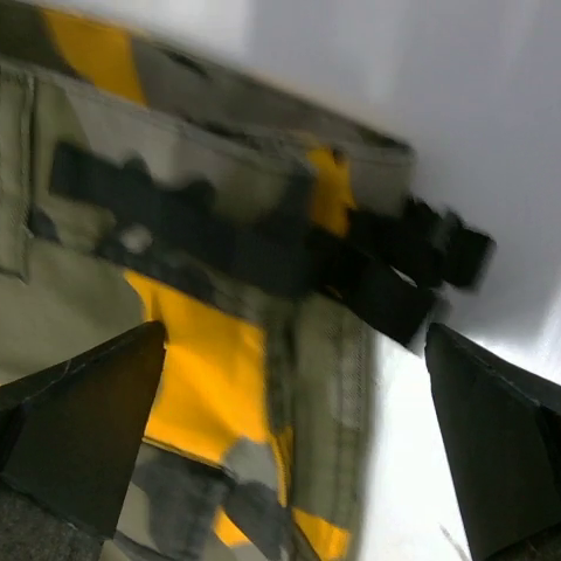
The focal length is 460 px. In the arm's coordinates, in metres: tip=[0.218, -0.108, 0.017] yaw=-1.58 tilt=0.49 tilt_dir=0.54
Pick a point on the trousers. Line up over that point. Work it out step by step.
Trousers: at (207, 351)
Spot straight below the gripper: (293, 334)
Error right in the image ≈ -0.022 m
Error up in the image ≈ 0.001 m
Image right, in the arm's axes = (cos(yaw), sin(yaw)) = (cos(-1.58), sin(-1.58)) = (-0.009, -1.000)
Image up, in the arm's axes = (-sin(yaw), cos(yaw)) = (1.000, -0.009)
Move = error right × image right + error up × image up = -0.022 × (-0.009, -1.000) + 0.001 × (1.000, -0.009) = (0.001, 0.022) m
Goal = tip + move = (0.218, -0.108) + (0.001, 0.022) = (0.219, -0.086) m
Distance to move = √(0.001² + 0.022²) = 0.022 m
Lined up before the move (within 0.02 m)? 0.022 ≥ 0.02, so no
